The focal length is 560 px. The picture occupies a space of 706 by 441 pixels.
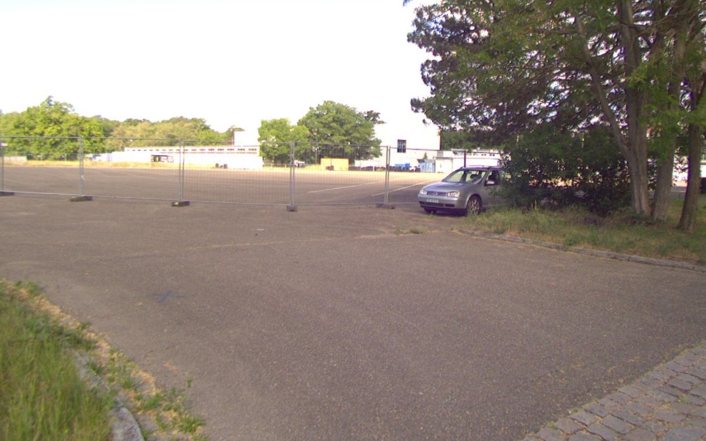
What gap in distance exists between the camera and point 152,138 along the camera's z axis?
16.9m

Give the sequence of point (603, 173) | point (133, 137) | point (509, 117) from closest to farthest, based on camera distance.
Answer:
point (603, 173) < point (133, 137) < point (509, 117)

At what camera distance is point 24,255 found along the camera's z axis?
8.22 meters

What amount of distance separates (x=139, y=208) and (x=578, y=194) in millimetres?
11781

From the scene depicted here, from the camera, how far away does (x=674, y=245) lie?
985 cm

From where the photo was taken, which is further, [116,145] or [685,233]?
[116,145]

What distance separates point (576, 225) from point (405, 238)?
11.5ft

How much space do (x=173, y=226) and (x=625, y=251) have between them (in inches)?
348

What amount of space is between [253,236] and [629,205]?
8179mm

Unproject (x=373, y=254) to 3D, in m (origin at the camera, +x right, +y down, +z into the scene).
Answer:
(0.32, 0.51, 9.01)

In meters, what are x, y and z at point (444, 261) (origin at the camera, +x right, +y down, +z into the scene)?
(1.38, 0.59, 8.64)

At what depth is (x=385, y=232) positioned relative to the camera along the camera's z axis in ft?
41.4

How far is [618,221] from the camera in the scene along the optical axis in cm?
1242

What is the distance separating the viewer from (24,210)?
1422cm

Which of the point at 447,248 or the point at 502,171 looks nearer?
the point at 447,248

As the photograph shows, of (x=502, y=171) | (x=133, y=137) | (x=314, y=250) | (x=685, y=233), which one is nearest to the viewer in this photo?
(x=314, y=250)

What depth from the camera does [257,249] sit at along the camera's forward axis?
30.5ft

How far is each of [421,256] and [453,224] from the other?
4.96 metres

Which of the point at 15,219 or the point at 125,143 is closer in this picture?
the point at 15,219

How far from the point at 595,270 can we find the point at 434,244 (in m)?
3.00

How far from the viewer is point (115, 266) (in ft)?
25.2

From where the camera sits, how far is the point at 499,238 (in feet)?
39.4

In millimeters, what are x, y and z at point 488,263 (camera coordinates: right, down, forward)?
(2045, 619, 8668)
